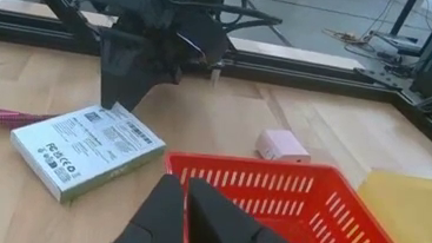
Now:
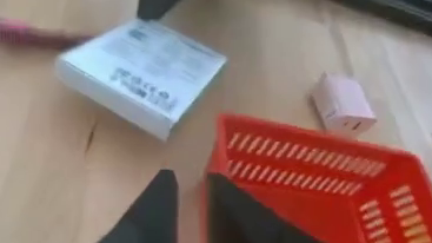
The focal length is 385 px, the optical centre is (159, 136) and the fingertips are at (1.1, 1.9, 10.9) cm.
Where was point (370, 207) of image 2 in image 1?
[315, 220]
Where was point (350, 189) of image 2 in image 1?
[295, 208]
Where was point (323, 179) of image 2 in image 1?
[269, 202]
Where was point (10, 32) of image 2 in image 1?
[7, 119]
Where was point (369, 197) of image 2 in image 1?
[312, 212]
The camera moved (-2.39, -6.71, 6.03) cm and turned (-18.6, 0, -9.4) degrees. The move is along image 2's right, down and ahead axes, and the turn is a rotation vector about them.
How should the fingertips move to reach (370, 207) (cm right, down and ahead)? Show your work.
Same point in image 1: (315, 220)
Lens distortion: small
Without the rotation = (315, 220) rotated by (18.6, 0, 9.4) degrees = (306, 118)
Shift in y = 118 - 207 = -89 px
Pixels from centre = 118 - 136 = -18 px
Depth = (focal length * move down - pixels from centre * move ahead) / shift = (385 * (-6.71) - (-18) * 6.03) / (-89) = (-2583.35 - (-108.54)) / (-89) = -2474.81 / (-89) = 27.8 cm
Right of the camera = (x - centre x) * depth / focal length = (370 - 159) * 27.8 / 385 = 15.2 cm
Down from the camera = (y - centre y) * depth / focal length = (207 - 136) * 27.8 / 385 = 5.1 cm
From the fingertips = (right, down, depth) - fingertips = (15.2, 5.1, 27.8) - (1.1, 1.9, 10.9) = (14.1, 3.2, 16.9) cm
Would the fingertips close on that exact spot? no
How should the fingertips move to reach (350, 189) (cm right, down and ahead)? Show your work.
Same point in image 1: (295, 208)
Lens distortion: small
Without the rotation = (295, 208) rotated by (18.6, 0, 9.4) degrees = (290, 103)
Shift in y = 103 - 189 = -86 px
Pixels from centre = 103 - 136 = -33 px
Depth = (focal length * move down - pixels from centre * move ahead) / shift = (385 * (-6.71) - (-33) * 6.03) / (-86) = (-2583.35 - (-198.99)) / (-86) = -2384.36 / (-86) = 27.7 cm
Right of the camera = (x - centre x) * depth / focal length = (350 - 159) * 27.7 / 385 = 13.7 cm
Down from the camera = (y - centre y) * depth / focal length = (189 - 136) * 27.7 / 385 = 3.8 cm
From the fingertips = (right, down, depth) - fingertips = (13.7, 3.8, 27.7) - (1.1, 1.9, 10.9) = (12.6, 1.9, 16.8) cm
Would the fingertips close on that exact spot? no
